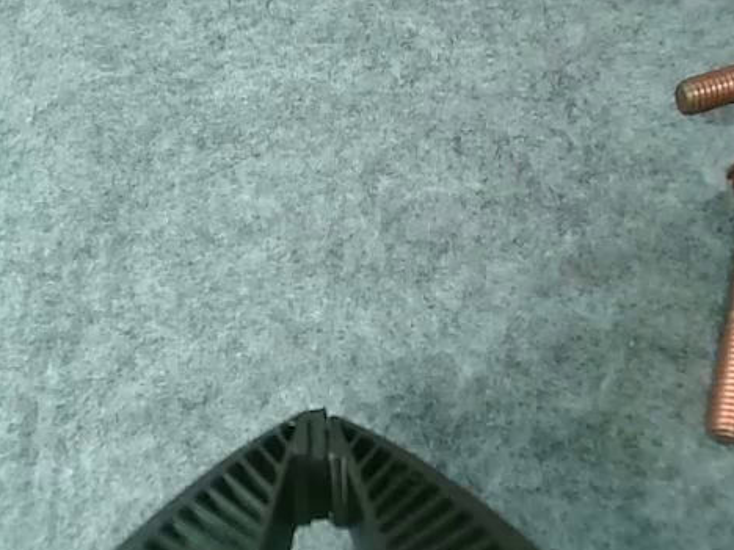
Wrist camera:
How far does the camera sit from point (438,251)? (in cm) 18.7 centimetres
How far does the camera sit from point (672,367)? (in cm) 16.7 centimetres
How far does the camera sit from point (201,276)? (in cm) 19.1 centimetres
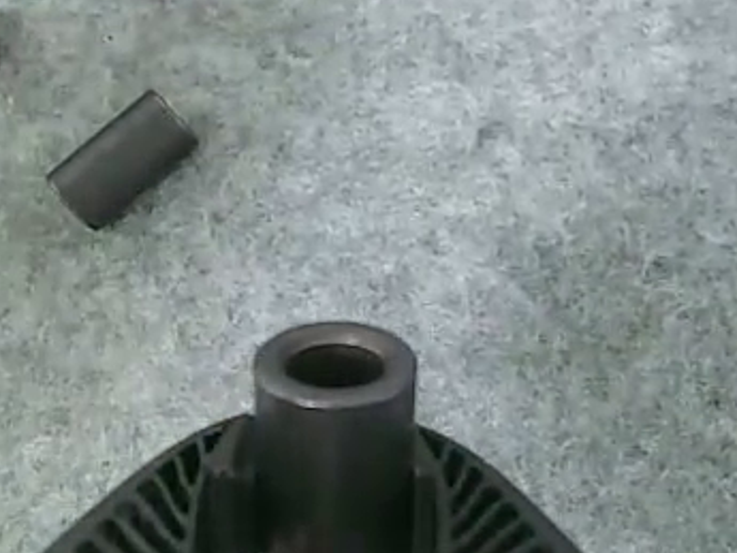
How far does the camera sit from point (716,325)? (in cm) 21.5 centimetres
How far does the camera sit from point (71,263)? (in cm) 24.6 centimetres
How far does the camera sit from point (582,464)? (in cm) 21.1 centimetres
